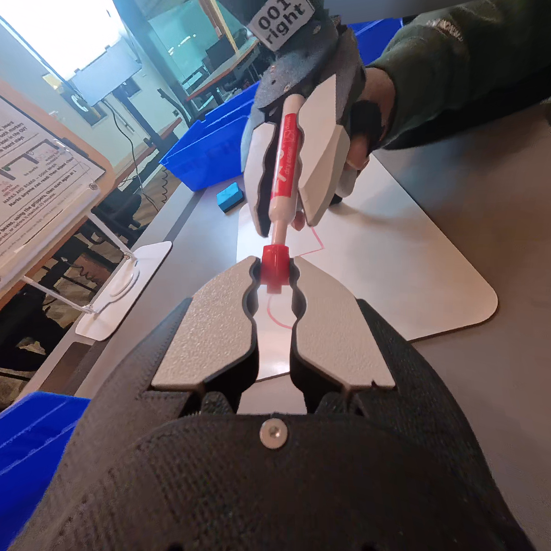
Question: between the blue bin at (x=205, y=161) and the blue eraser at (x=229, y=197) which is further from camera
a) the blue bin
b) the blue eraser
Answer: a

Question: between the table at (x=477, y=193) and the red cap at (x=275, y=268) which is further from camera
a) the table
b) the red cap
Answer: a

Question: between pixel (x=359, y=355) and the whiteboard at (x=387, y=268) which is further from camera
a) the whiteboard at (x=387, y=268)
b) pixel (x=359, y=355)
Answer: a

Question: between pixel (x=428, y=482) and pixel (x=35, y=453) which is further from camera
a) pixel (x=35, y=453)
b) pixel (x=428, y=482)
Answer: a

